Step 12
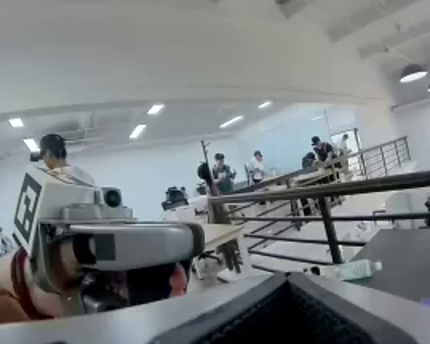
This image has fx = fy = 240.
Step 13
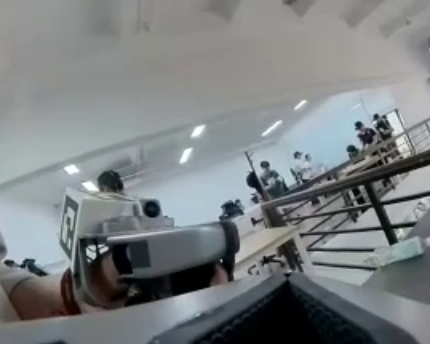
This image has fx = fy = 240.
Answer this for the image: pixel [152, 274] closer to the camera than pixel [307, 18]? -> Yes
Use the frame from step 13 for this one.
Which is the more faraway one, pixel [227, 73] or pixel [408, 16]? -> Pixel [408, 16]
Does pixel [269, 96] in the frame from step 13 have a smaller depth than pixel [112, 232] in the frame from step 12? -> No
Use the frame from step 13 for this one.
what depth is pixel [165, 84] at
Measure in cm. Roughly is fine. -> 263 centimetres
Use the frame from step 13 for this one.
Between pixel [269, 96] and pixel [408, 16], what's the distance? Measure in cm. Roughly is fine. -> 390 centimetres
